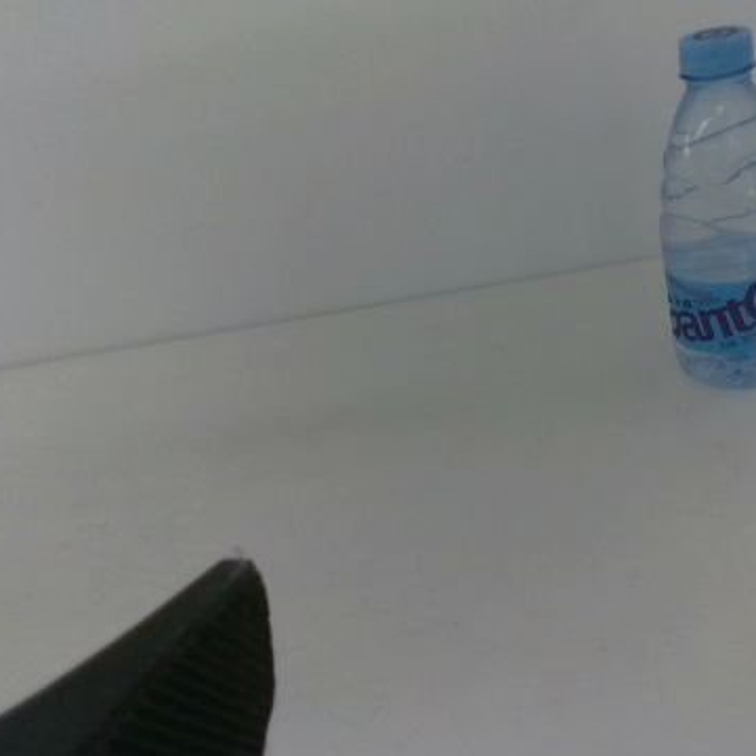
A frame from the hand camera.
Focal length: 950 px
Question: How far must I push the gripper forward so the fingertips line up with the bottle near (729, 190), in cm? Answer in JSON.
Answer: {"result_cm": 33.1}

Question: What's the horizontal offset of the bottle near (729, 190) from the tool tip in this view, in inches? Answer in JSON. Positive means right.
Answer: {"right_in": 3.6}

